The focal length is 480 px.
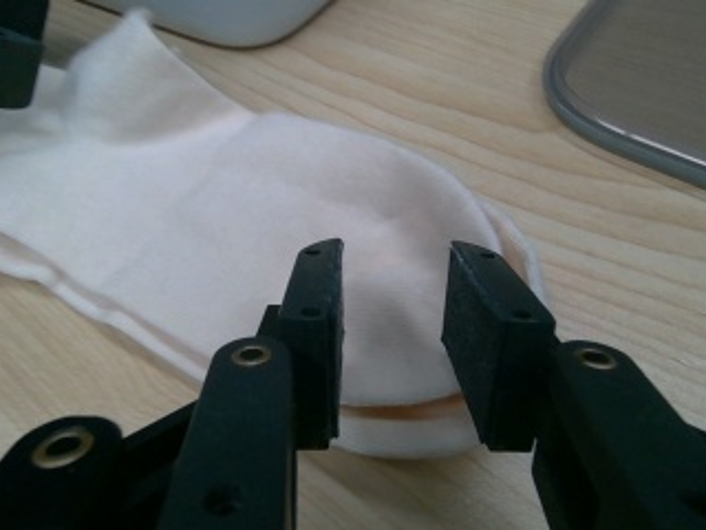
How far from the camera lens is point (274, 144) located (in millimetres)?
138

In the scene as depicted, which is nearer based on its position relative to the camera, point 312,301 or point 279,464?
point 279,464

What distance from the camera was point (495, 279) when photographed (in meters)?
0.080

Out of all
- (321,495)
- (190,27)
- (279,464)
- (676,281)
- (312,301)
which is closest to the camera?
(279,464)

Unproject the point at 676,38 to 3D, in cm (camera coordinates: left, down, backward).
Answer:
(-12.5, -8.8, -18.3)

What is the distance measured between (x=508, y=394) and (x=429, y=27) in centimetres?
17.6

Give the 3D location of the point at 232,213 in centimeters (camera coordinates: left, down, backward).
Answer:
(3.3, -1.4, -13.2)

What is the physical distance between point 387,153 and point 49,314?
4.14 inches

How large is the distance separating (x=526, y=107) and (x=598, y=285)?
75 mm

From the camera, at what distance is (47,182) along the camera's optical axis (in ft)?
0.494

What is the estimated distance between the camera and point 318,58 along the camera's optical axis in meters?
0.193

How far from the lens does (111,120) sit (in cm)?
15.7

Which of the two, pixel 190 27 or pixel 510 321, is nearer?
pixel 510 321

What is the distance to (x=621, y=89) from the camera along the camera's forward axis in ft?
0.548

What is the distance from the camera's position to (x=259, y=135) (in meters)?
0.143

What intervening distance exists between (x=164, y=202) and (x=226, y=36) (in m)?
0.089

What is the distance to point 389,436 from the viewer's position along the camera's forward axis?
112mm

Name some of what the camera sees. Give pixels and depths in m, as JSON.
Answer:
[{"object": "sock", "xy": [219, 210], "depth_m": 0.134}]
